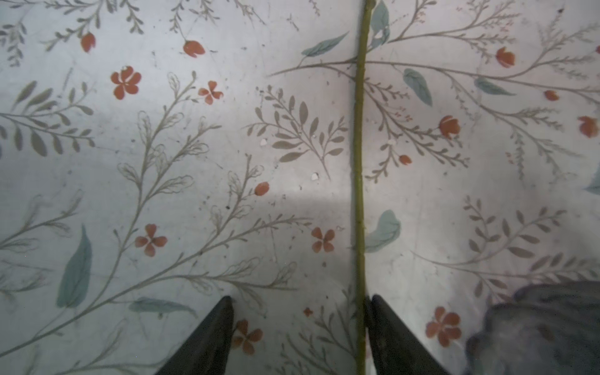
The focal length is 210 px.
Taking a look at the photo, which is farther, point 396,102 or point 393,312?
point 396,102

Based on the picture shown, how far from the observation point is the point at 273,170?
10.7 centimetres

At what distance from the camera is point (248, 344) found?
0.10 metres

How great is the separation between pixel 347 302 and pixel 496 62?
0.15m

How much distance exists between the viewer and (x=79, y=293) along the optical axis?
0.319 feet

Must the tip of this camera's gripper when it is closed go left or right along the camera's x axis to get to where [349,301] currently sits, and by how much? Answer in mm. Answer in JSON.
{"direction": "right", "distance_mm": 24}

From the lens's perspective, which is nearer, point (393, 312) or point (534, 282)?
point (393, 312)

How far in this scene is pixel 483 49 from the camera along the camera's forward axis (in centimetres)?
11.9

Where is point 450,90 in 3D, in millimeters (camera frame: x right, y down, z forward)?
(82, -50, 115)

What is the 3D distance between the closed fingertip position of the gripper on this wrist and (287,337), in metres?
0.01

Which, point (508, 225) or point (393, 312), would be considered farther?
point (508, 225)

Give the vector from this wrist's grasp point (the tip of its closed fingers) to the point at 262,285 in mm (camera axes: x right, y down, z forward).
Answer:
(-17, -8, 6)

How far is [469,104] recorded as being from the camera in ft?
0.38

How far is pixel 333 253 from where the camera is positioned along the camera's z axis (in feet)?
0.34

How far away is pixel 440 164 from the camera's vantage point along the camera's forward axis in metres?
0.11

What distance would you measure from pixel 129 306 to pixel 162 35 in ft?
0.43

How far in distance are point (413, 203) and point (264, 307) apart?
8.7cm

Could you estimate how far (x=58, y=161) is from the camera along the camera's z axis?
0.343 ft

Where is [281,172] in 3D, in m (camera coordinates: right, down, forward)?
(-0.010, -0.007, 0.107)

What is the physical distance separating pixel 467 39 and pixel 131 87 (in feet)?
0.61

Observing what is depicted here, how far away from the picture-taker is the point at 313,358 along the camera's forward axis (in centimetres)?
9.6

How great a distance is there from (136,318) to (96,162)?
0.241 feet

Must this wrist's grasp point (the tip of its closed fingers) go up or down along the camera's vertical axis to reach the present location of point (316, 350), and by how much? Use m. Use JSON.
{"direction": "down", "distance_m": 0.019}

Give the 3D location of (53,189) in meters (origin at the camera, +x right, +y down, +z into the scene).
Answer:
(-0.121, 0.001, 0.103)

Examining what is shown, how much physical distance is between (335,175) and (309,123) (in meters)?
0.03
